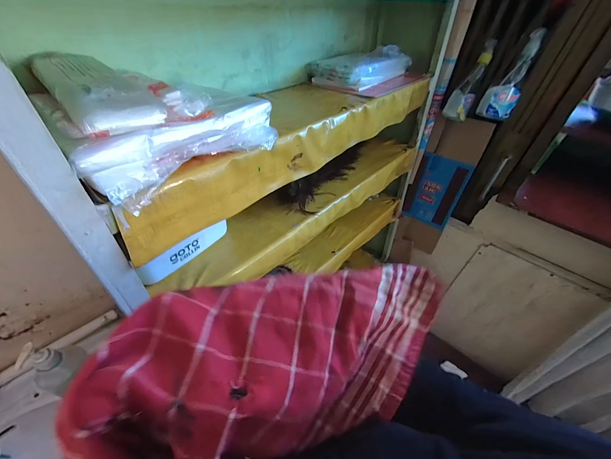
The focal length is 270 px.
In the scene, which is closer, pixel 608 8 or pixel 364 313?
pixel 364 313

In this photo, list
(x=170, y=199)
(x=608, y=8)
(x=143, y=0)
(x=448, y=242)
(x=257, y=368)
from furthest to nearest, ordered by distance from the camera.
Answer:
(x=448, y=242)
(x=608, y=8)
(x=143, y=0)
(x=170, y=199)
(x=257, y=368)

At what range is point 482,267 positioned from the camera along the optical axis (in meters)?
1.014

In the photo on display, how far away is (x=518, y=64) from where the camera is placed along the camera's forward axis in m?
0.744

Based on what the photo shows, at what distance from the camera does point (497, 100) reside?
751mm

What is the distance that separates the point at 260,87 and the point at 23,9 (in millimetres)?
376

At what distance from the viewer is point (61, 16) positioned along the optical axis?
0.340 m

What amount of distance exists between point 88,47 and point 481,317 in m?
1.461

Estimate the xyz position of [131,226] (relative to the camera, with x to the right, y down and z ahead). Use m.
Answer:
(-0.193, -0.003, 0.296)

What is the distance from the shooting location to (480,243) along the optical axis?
983mm

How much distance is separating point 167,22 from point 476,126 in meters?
0.875

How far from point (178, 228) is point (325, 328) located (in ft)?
0.729

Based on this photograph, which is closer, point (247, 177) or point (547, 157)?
point (247, 177)

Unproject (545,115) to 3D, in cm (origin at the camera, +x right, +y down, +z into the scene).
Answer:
(68.2, -32.5, 76.2)

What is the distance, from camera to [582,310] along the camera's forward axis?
866 millimetres

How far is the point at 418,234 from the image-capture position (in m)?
1.111

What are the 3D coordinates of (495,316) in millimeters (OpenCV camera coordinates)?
(783, 357, 1105)

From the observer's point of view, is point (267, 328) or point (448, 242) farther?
point (448, 242)

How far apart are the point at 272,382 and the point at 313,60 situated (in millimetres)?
729

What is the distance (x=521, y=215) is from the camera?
84.5 centimetres

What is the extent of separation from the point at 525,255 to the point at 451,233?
233 millimetres

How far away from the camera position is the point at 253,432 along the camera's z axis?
22.2 cm

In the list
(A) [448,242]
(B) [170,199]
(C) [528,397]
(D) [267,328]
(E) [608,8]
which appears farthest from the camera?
(C) [528,397]
